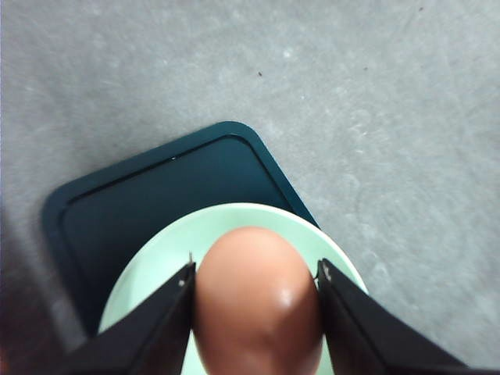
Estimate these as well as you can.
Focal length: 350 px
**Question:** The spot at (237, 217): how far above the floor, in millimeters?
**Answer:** 54 mm.

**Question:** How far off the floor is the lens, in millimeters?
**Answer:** 248 mm.

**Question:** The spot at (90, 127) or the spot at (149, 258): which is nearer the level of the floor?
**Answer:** The spot at (90, 127).

